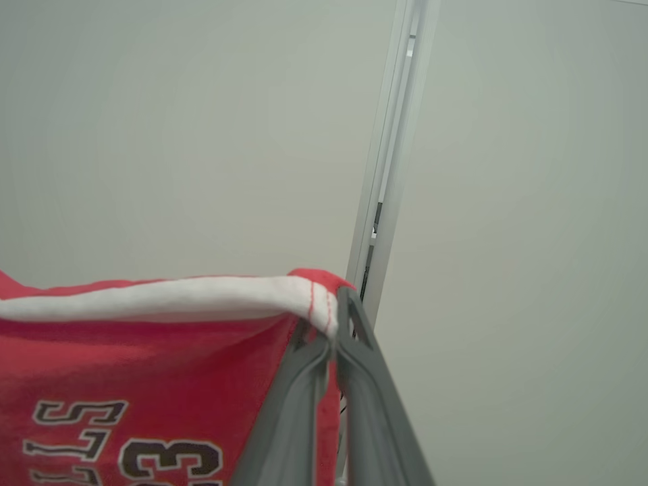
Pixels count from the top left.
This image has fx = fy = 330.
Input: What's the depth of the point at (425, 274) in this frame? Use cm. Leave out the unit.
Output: 64
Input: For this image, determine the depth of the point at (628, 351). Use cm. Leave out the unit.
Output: 56
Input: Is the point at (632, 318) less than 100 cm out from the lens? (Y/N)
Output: Y.
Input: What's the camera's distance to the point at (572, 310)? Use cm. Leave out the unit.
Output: 58
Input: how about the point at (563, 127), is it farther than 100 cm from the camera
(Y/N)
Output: N.
